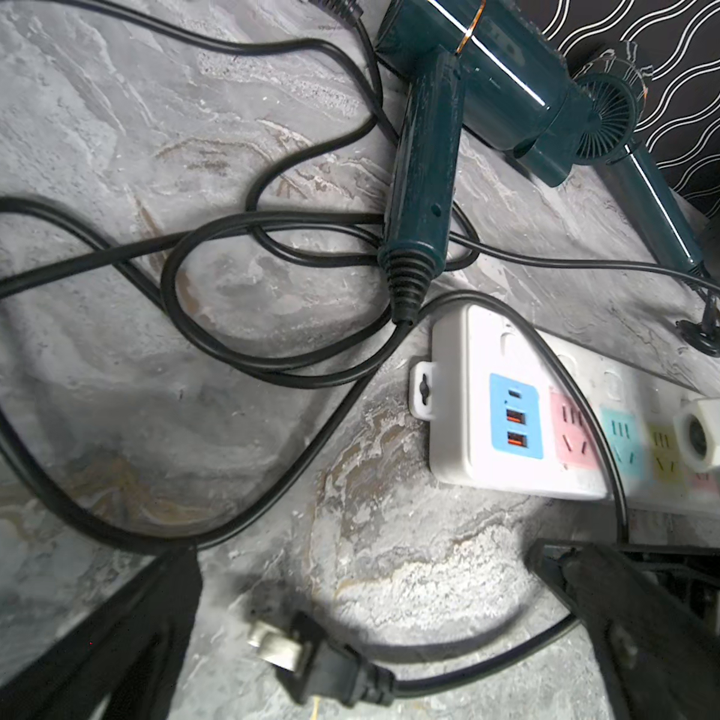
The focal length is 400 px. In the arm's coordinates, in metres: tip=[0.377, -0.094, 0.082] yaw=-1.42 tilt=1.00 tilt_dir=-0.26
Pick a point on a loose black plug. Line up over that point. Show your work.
Loose black plug: pixel (316, 660)
Going straight down, the gripper lands at: (291, 552)
Error right in the picture ≈ 0.000 m
Error up in the picture ≈ -0.025 m
Picture right, in the arm's axes = (cos(yaw), sin(yaw)) = (cos(-1.42), sin(-1.42)) = (0.150, -0.989)
Picture up, in the arm's axes = (-sin(yaw), cos(yaw)) = (0.989, 0.150)
Move = error right × picture right + error up × picture up = 0.000 × (0.150, -0.989) + (-0.025) × (0.989, 0.150) = (-0.025, -0.004) m
Target = tip + move = (0.377, -0.094) + (-0.025, -0.004) = (0.352, -0.098) m
Length of the move = √((-0.025)² + (-0.004)²) = 0.025 m
Lined up before the move (within 0.02 m)? 0.025 ≥ 0.02, so no
